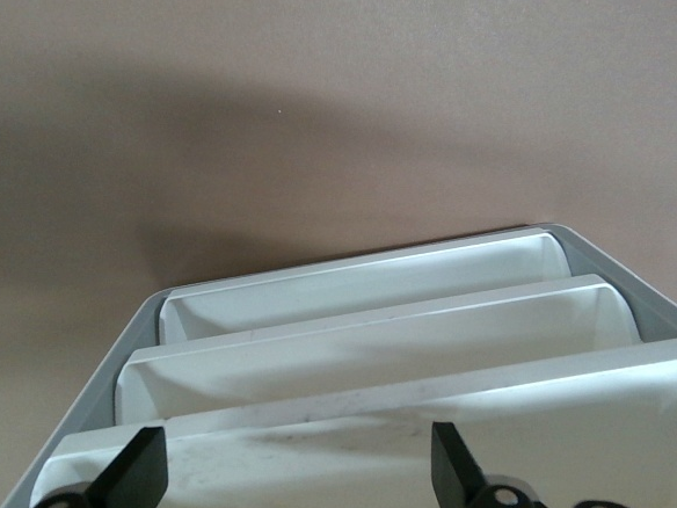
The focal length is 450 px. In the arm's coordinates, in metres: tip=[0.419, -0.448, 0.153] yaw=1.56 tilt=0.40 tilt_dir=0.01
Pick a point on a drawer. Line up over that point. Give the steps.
Drawer: at (359, 443)
Going straight down, the gripper lands at: (301, 429)
Offset right in the picture ≈ 0.022 m
Offset up in the picture ≈ -0.007 m
Picture right, in the arm's axes = (cos(yaw), sin(yaw)) = (cos(1.56), sin(1.56)) = (0.011, 1.000)
Picture up, in the arm's axes = (-sin(yaw), cos(yaw)) = (-1.000, 0.011)
Move = offset right × picture right + offset up × picture up = 0.022 × (0.011, 1.000) + (-0.007) × (-1.000, 0.011) = (0.007, 0.022) m
Goal = tip + move = (0.419, -0.448) + (0.007, 0.022) = (0.426, -0.426) m
Length of the move = √(0.007² + 0.022²) = 0.023 m
Lined up to begin with (within 0.02 m)? 0.023 ≥ 0.02, so no
